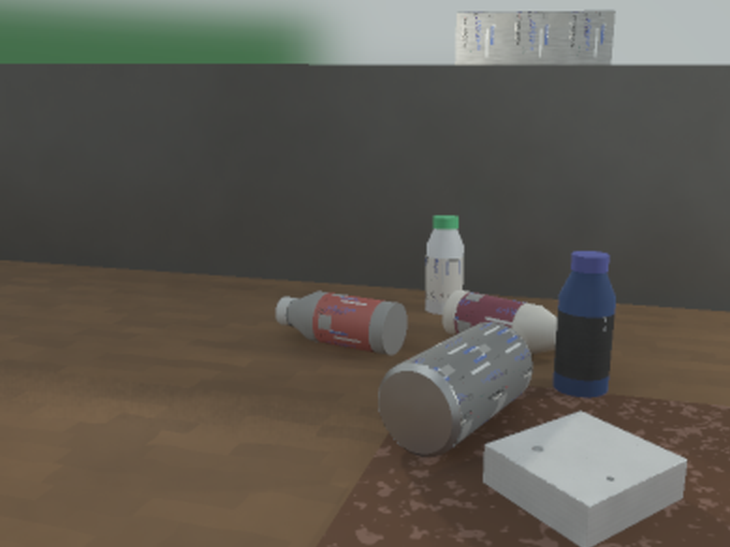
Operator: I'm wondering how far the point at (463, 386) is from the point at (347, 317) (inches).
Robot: 9.2
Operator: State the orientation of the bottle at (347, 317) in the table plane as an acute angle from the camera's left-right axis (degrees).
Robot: 31
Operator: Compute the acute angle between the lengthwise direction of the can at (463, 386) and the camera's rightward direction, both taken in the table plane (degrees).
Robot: 52
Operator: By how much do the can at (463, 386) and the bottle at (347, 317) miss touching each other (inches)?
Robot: 3.9
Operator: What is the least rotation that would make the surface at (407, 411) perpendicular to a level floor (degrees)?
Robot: 0
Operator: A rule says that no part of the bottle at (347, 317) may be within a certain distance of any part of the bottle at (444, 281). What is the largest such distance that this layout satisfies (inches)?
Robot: 4.8
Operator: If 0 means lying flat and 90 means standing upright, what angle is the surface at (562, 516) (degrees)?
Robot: 90
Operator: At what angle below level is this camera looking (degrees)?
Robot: 13
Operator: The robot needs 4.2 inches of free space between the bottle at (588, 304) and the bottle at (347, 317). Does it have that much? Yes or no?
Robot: yes
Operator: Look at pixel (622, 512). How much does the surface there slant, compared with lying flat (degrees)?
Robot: 90
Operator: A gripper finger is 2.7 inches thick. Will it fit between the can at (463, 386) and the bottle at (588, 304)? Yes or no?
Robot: no
